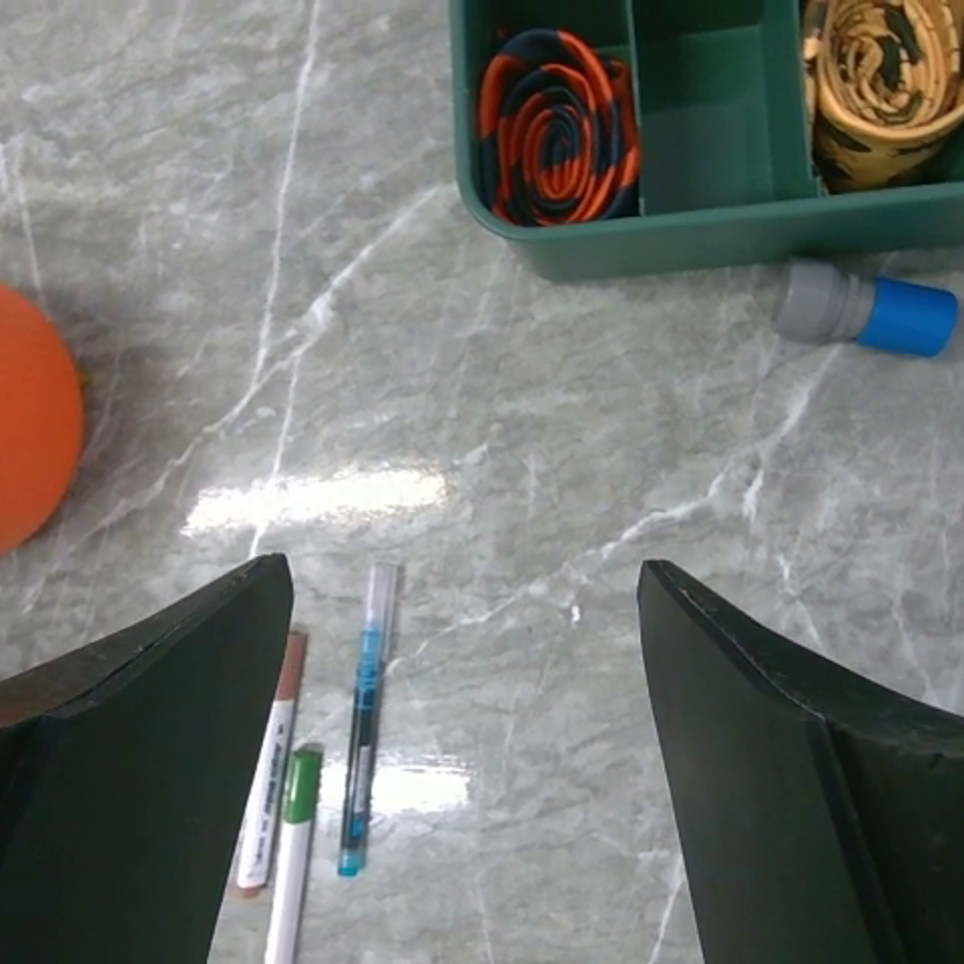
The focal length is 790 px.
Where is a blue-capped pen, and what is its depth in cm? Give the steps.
Pixel: (384, 577)
Edge pixels: (347, 875), (385, 564)
Apparent size = sqrt((385 - 347)^2 + (875 - 564)^2) = 313 px
True size ≈ 14.1 cm
Depth = focal length * true size / apparent size = 790 * 14.1 / 313 = 35.6 cm
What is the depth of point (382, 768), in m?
0.360
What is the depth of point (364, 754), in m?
0.355
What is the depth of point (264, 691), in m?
0.133
